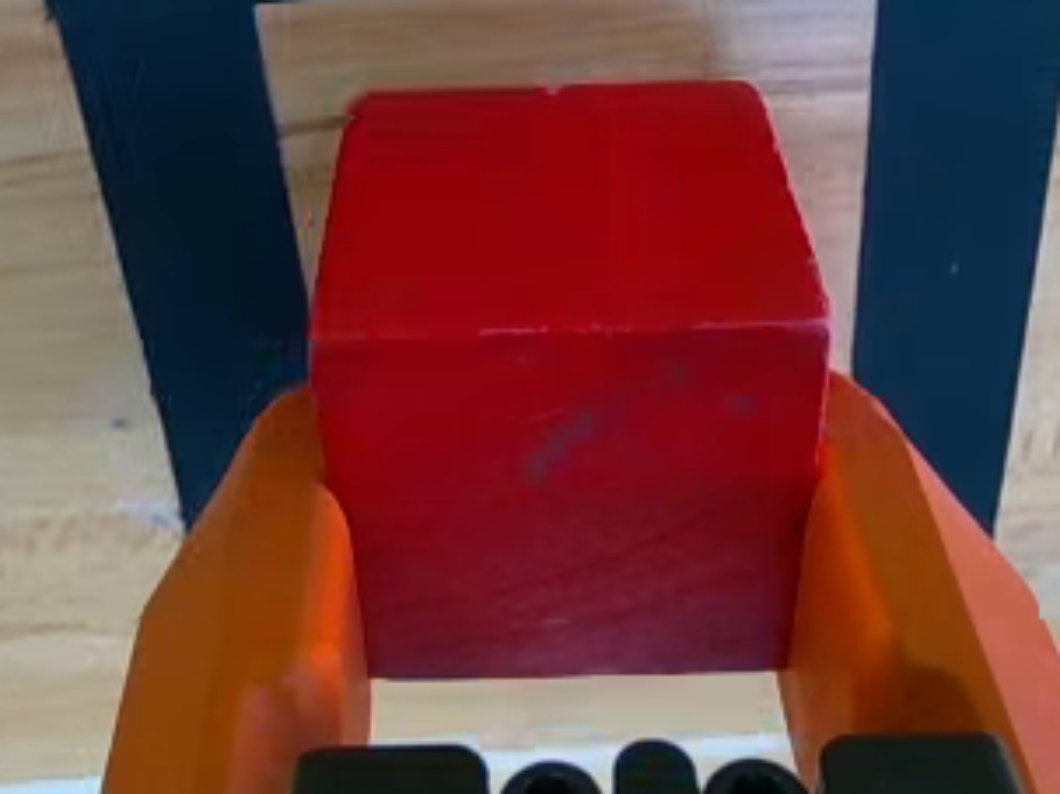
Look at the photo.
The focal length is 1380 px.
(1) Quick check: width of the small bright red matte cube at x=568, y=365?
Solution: Just about 3.9 cm.
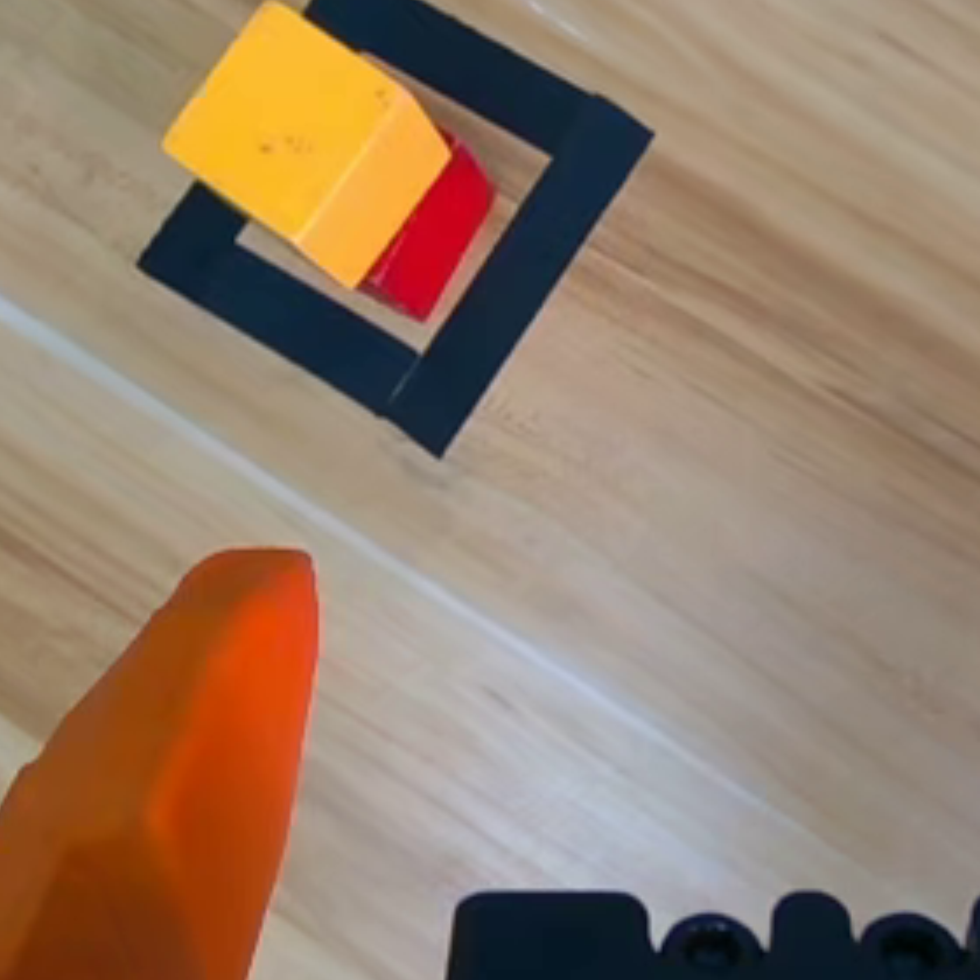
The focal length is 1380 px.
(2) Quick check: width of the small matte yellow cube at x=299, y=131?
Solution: Just about 5.0 cm.
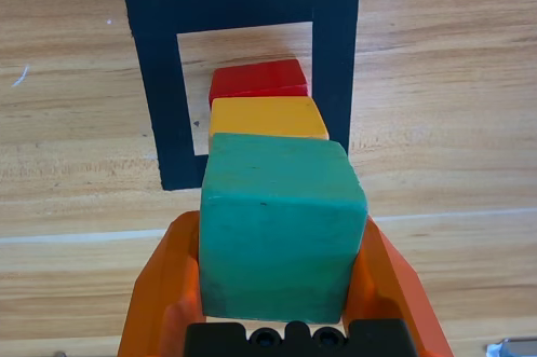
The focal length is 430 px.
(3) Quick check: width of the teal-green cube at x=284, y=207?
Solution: Just about 3.9 cm.
